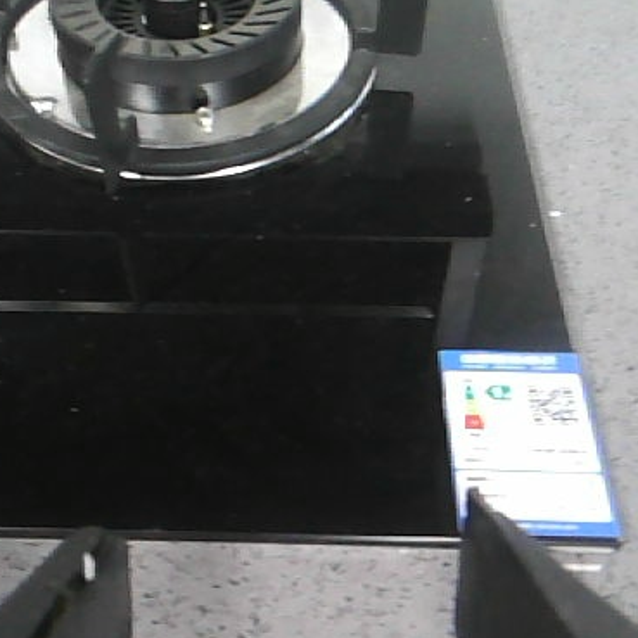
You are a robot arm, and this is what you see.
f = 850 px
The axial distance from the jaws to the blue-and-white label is 14.2 cm.
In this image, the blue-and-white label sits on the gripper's right.
